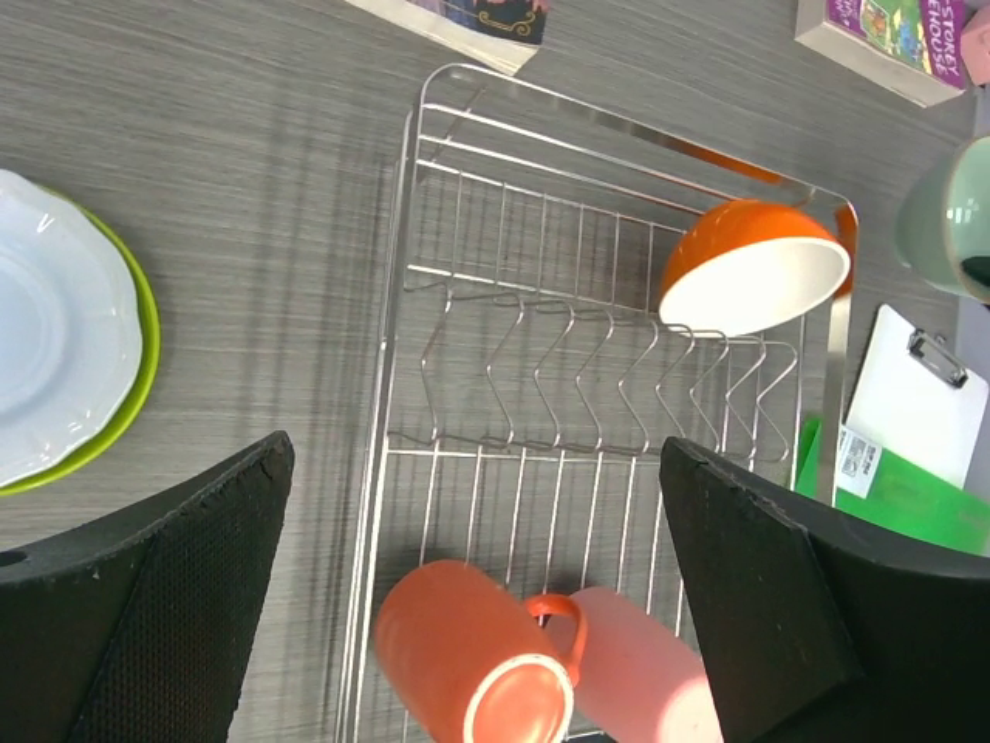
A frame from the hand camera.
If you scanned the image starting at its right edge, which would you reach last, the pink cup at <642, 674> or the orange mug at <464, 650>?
The orange mug

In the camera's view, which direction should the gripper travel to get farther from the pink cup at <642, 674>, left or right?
Left

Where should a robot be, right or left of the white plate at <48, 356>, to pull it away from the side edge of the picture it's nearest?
Right

